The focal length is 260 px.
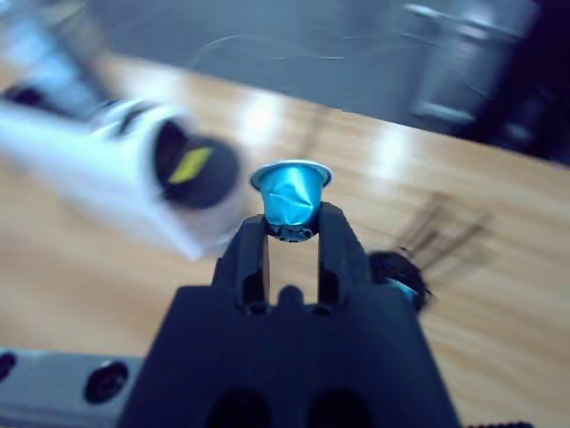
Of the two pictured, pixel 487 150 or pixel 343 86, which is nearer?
pixel 487 150

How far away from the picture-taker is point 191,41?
2050mm

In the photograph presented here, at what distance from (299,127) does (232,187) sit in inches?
13.04

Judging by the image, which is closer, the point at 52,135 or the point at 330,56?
the point at 52,135

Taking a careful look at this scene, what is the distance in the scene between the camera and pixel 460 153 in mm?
522

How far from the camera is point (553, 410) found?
324 mm

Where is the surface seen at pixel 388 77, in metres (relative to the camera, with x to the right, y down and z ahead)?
(0.686, -1.053, 1.867)

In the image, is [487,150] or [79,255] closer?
[79,255]

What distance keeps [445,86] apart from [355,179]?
181.4 centimetres

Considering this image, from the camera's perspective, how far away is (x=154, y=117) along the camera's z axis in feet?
0.811

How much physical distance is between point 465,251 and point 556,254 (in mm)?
155

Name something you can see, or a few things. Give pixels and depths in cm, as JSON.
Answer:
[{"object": "small blue capsule", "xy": [291, 201], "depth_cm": 10.4}, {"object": "black stand", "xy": [398, 272], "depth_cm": 39.0}, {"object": "white coffee machine", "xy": [108, 174], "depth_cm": 24.4}, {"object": "wooden table", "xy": [499, 295], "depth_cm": 39.3}]

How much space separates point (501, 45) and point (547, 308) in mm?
1690

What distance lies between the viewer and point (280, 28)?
215.0cm

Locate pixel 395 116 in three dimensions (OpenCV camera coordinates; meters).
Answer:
(0.660, -0.695, 1.677)

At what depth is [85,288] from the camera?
38.5 centimetres

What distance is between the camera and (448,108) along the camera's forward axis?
167.3 centimetres

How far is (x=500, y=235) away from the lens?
43.8 centimetres
